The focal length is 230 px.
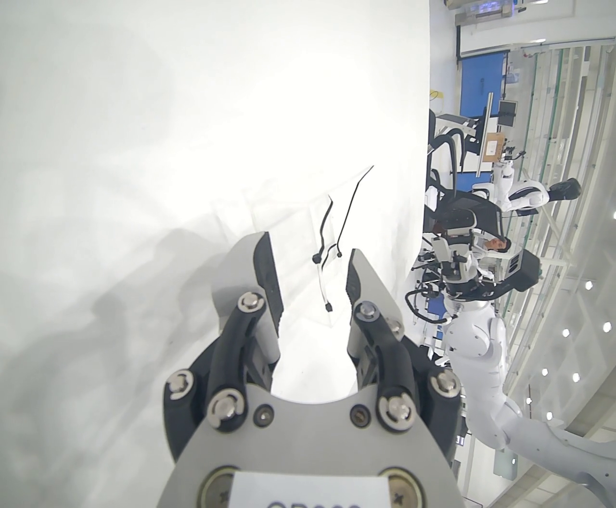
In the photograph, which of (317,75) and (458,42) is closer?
(317,75)

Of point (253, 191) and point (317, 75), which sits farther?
point (317, 75)

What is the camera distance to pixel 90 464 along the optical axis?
0.087m

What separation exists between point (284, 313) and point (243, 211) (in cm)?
8.8

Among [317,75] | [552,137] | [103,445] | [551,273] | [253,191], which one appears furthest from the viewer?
[551,273]

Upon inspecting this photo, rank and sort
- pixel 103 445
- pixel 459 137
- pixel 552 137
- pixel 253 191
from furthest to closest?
1. pixel 552 137
2. pixel 459 137
3. pixel 253 191
4. pixel 103 445

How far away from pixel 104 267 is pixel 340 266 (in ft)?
0.659

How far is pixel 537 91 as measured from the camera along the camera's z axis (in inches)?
142.90

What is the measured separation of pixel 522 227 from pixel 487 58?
10.566 ft

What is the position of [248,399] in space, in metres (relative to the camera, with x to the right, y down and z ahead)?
(-0.018, 0.040, 0.061)

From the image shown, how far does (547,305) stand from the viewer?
422.8 centimetres

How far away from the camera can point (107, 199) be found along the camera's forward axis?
8.7 cm

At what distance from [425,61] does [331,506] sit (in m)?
0.606

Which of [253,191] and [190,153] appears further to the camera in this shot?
[253,191]

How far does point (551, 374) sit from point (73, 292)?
670.3cm

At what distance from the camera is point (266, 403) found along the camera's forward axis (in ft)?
0.198

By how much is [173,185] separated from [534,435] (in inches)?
30.44

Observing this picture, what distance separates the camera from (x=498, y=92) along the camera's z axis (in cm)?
381.7

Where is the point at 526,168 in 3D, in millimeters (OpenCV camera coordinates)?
(4120, -1660, 4188)

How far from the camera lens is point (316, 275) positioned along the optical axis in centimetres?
21.6

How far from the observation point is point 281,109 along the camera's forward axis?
0.508 feet

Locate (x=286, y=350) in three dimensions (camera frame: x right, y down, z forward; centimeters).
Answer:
(-2.2, 8.1, 19.1)

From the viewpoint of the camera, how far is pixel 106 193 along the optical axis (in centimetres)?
8.6
